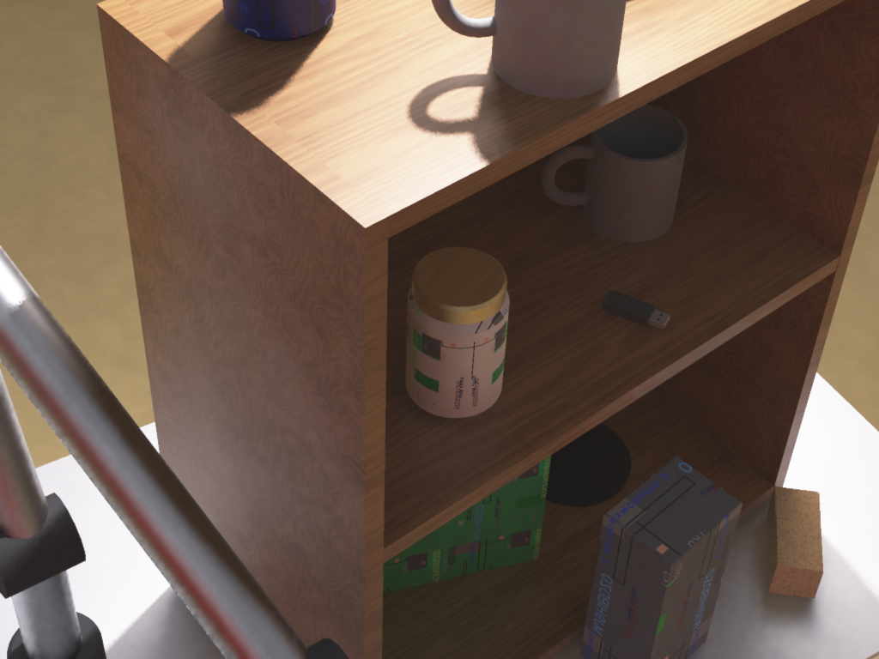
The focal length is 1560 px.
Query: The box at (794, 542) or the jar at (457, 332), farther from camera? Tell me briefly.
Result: The more distant is the box.
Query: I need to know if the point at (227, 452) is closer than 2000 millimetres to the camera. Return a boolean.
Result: true
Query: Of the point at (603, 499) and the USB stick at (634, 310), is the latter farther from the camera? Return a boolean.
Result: false
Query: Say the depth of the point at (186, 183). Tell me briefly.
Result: 905 millimetres from the camera.
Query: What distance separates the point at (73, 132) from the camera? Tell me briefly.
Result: Somewhere near 3023 millimetres.
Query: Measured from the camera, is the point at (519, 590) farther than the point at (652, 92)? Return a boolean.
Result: true
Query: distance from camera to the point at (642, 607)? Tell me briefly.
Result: About 1139 millimetres from the camera.
